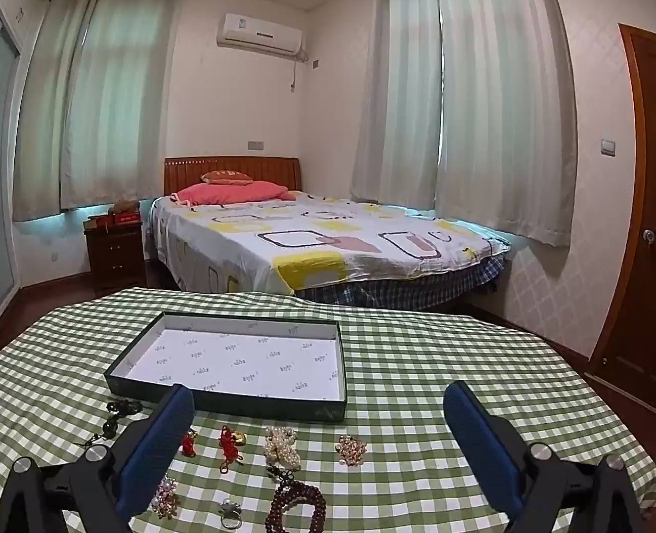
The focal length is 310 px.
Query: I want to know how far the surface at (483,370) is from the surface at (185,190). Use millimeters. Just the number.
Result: 2391
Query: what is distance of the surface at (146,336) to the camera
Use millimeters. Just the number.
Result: 450
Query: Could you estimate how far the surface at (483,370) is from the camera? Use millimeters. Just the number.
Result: 460
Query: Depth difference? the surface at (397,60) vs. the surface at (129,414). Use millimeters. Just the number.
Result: 1549
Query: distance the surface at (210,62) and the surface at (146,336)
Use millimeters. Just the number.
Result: 2807
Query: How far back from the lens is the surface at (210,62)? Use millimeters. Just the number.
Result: 2254
